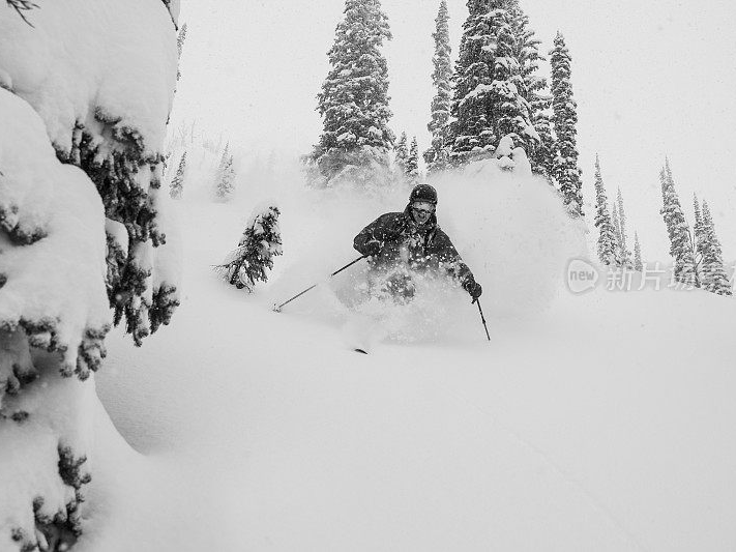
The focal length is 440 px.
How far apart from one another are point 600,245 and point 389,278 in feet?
130

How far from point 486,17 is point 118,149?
1693 cm

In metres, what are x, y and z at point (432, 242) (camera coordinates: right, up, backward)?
(1.08, 0.55, -7.38)

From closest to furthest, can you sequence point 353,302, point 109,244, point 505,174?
point 109,244 → point 353,302 → point 505,174

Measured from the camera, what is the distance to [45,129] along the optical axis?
1.88m

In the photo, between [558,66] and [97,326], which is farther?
[558,66]

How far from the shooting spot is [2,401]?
5.69 feet

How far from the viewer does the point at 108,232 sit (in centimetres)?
230

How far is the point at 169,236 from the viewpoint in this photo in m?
2.78

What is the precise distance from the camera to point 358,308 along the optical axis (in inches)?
279

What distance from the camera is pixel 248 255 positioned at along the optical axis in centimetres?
804

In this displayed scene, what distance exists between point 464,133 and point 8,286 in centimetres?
1635

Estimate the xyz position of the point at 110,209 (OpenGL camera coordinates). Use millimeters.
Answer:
(-1326, 341, -2329)

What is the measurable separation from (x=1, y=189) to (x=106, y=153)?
60 cm

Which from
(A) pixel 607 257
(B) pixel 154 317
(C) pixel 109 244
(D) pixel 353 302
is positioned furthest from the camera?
(A) pixel 607 257

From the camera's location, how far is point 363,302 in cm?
706

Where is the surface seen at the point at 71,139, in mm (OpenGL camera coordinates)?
(-1339, 619, -2054)

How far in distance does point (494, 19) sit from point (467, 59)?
156 centimetres

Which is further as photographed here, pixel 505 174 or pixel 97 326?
pixel 505 174

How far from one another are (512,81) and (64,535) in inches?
663

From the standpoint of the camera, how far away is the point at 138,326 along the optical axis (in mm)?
2609

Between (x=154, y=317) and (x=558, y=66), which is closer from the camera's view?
(x=154, y=317)

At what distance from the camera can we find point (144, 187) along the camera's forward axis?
2385 millimetres
